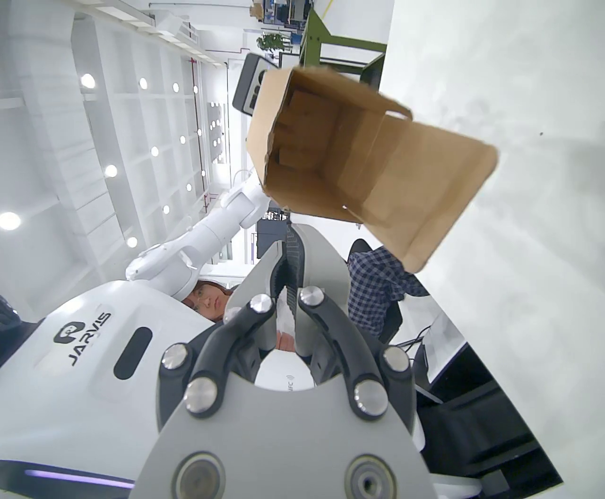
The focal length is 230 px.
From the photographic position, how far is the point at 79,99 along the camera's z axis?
11.742 ft

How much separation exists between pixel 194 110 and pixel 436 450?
26.827ft

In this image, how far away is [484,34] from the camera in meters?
0.26

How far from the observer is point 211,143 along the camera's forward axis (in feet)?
21.96

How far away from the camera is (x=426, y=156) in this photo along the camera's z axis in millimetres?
130

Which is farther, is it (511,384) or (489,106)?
(489,106)

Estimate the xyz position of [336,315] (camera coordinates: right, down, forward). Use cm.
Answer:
(1.4, 2.7, 7.9)

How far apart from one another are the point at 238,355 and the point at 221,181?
24.285 feet

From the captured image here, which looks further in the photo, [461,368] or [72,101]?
[72,101]

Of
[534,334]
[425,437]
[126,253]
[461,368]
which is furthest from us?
[126,253]

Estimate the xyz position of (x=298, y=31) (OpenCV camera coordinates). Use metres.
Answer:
(0.059, -4.540, 4.688)

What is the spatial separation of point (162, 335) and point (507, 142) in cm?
50.8

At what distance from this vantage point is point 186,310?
1.229 ft

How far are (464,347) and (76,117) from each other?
568.5 cm

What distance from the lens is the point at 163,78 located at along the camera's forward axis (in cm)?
533.8

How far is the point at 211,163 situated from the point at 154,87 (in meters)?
2.28

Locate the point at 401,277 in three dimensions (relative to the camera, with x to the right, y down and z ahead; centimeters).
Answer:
(29.9, 11.2, 63.2)

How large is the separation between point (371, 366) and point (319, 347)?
2.4 centimetres

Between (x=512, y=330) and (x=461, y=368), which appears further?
(x=461, y=368)

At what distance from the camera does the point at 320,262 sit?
0.10 m

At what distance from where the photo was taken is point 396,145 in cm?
15.0

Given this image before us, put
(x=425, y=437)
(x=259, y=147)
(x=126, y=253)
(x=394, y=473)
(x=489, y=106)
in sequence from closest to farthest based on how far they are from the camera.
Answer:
1. (x=394, y=473)
2. (x=259, y=147)
3. (x=489, y=106)
4. (x=425, y=437)
5. (x=126, y=253)

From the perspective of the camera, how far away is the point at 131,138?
180.08 inches
